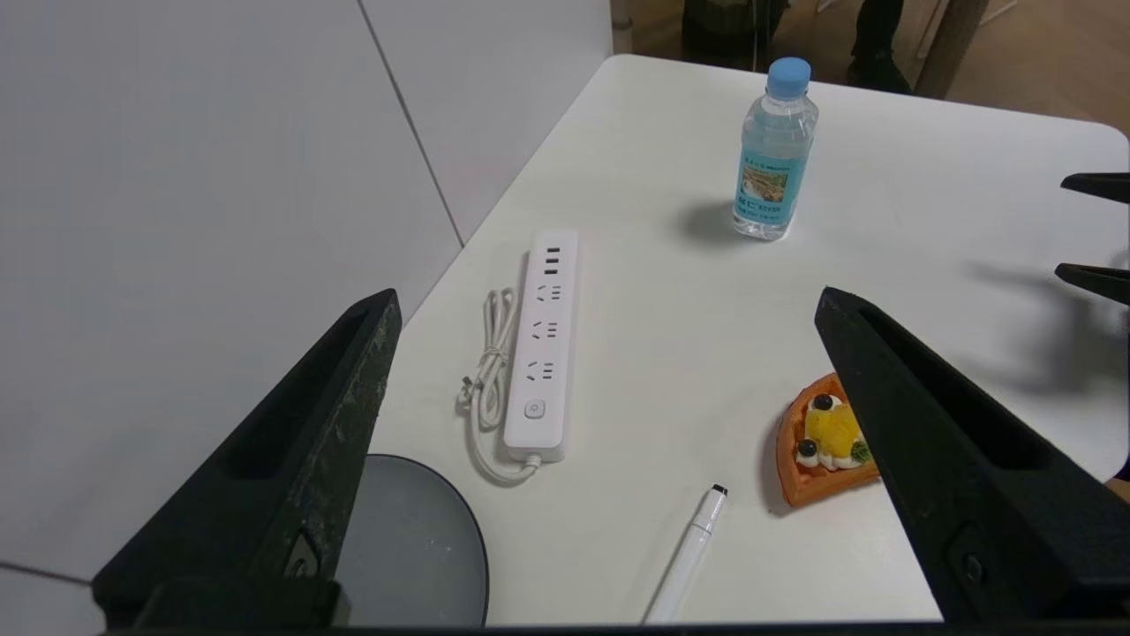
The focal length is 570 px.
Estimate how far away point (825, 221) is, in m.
0.577
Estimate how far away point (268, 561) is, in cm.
6.6
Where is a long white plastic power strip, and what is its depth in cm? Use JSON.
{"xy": [539, 378], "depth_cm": 48.4}
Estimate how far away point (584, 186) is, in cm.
65.2
